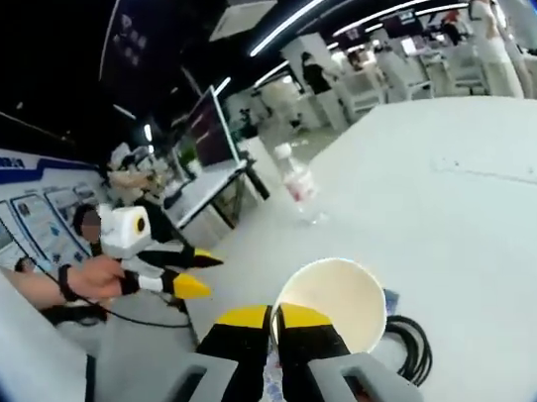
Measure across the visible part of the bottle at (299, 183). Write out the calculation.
Actual size ≈ 5.4 cm
Endpoints: (288, 189), (313, 176)
Apparent size = sqrt((313 - 288)^2 + (189 - 176)^2) = 28 px
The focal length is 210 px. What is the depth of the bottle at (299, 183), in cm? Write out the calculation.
Depth = focal length * actual size / apparent size = 210 * 5.4 / 28 = 40.5 cm
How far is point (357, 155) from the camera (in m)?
0.59
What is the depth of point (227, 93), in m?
4.32
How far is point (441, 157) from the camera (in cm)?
35.5
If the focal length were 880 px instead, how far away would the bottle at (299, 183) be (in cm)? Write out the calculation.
Depth = focal length * actual size / apparent size = 880 * 5.4 / 28 = 169.7 cm
